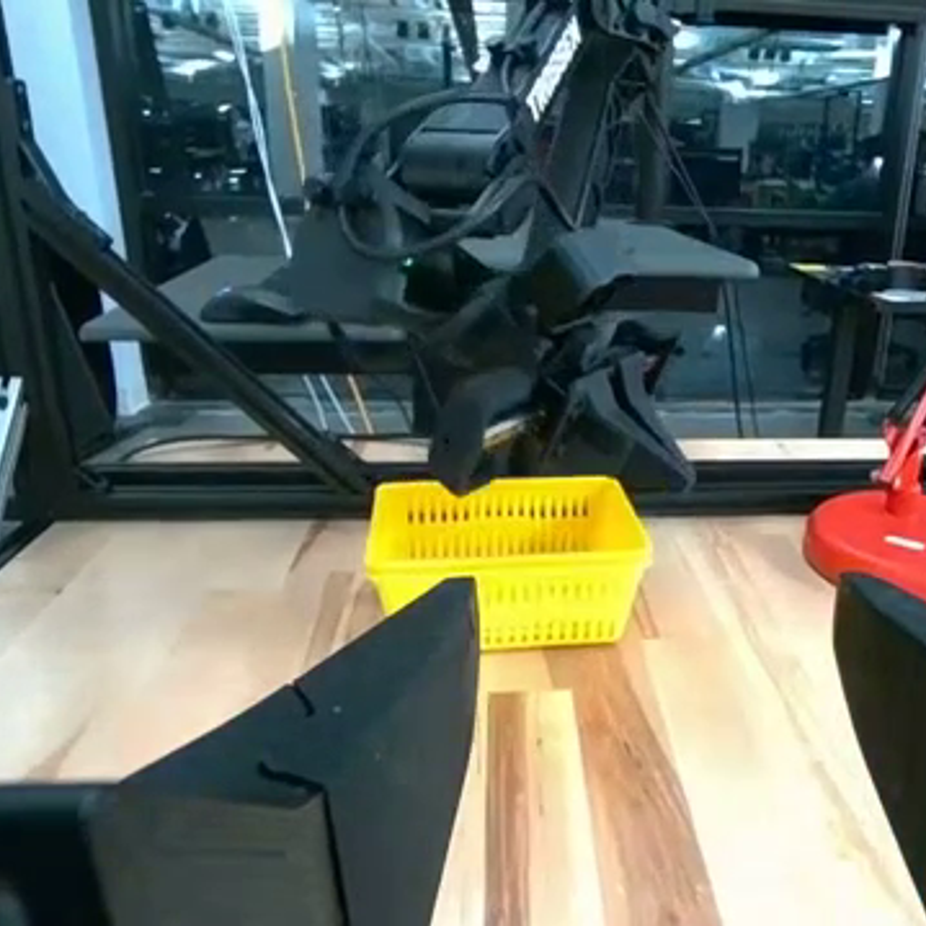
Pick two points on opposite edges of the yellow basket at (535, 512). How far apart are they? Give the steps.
Physical size ≈ 15.0 cm
Edge pixels: (367, 569), (650, 558)
Apparent size = √((650 − 367)² + (569 − 558)²) = 283 px
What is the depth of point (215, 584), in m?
0.54
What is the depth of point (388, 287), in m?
0.41
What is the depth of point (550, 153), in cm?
45.9
